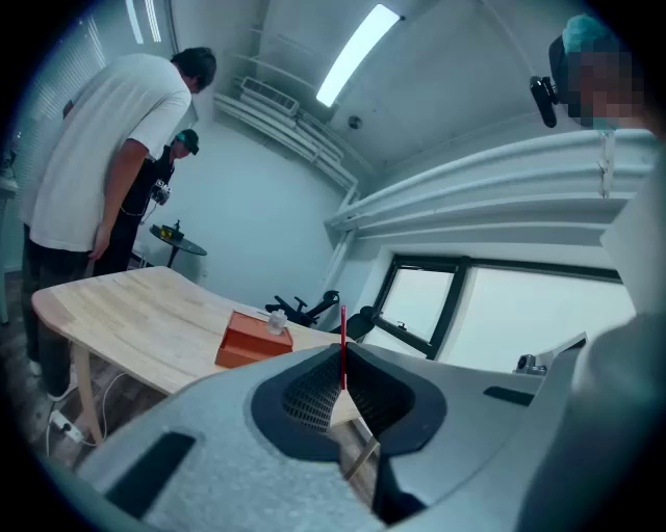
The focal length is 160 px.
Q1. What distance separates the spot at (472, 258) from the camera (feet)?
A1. 3.8 feet

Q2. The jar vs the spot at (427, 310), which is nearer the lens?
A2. The jar

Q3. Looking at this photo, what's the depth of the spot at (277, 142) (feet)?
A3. 7.2 feet

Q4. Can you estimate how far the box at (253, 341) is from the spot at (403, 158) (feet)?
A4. 9.3 feet

